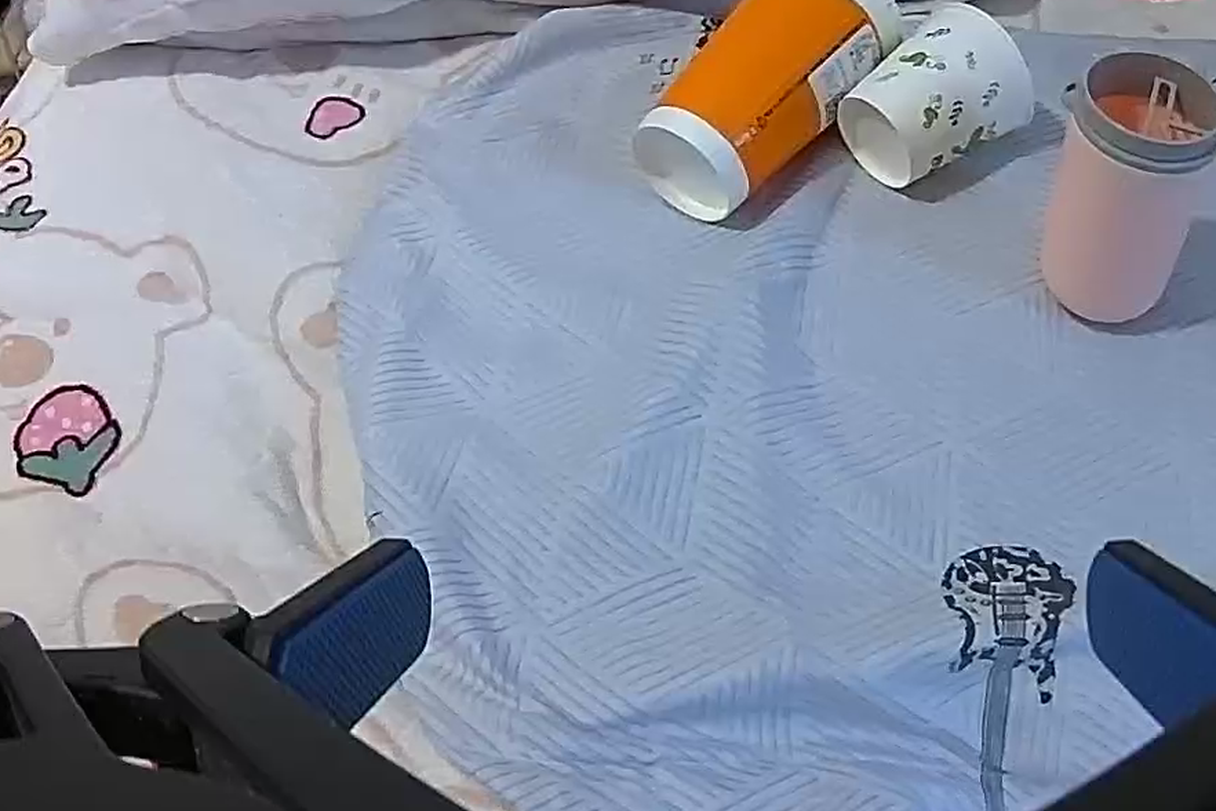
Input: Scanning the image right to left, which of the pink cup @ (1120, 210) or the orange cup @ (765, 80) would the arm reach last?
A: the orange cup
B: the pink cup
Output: A
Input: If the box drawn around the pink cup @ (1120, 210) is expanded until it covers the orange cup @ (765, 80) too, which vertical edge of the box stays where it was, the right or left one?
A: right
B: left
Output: A
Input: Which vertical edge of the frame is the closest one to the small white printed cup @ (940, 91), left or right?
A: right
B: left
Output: A
